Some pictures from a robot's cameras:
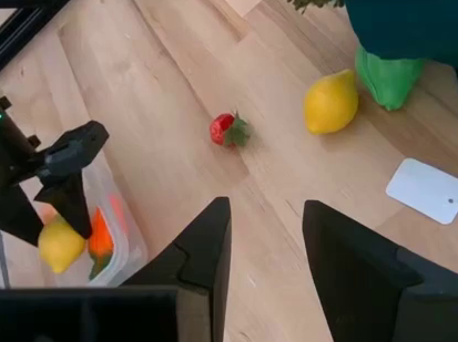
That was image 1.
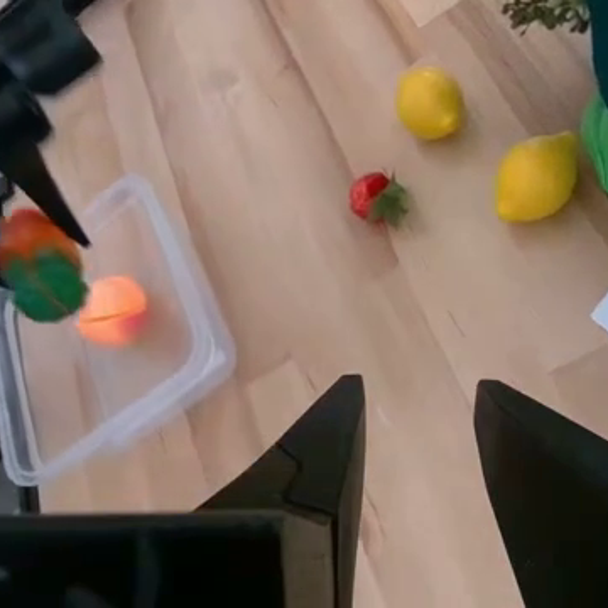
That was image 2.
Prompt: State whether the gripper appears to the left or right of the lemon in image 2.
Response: Left

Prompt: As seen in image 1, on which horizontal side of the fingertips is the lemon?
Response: Right

